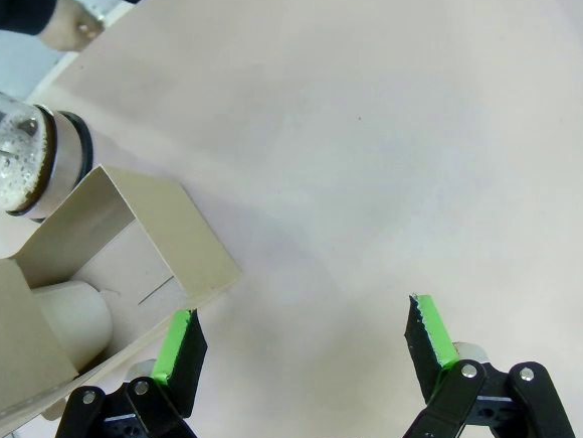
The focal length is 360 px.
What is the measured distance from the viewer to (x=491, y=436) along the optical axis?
0.689 ft

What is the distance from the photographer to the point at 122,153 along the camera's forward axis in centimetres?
27.1

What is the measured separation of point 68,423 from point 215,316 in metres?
0.175

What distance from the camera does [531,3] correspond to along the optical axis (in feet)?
0.725

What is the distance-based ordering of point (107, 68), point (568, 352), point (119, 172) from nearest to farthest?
point (119, 172) → point (568, 352) → point (107, 68)

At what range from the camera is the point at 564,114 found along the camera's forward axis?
214mm

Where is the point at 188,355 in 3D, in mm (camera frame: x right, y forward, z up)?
(-36, 117, -47)

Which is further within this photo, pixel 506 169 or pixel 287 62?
pixel 287 62

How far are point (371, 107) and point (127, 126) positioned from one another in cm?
19.3

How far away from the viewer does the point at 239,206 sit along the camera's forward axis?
25.2cm

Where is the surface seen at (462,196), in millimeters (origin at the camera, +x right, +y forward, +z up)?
(115, 226, 15)

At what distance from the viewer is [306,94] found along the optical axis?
0.249 meters

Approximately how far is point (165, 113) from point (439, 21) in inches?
8.86

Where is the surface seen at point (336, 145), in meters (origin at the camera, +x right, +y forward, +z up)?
(0.030, 0.243, 0.050)

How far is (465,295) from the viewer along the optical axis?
0.222 meters

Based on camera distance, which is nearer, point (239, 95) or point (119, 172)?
point (119, 172)

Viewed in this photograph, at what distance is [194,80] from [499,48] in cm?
23.8

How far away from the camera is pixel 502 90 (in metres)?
0.224

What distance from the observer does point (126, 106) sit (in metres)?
0.273

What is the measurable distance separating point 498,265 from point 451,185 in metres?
0.064

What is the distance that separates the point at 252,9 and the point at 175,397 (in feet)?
0.902

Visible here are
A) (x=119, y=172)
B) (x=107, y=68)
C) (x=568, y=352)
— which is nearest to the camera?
(x=119, y=172)
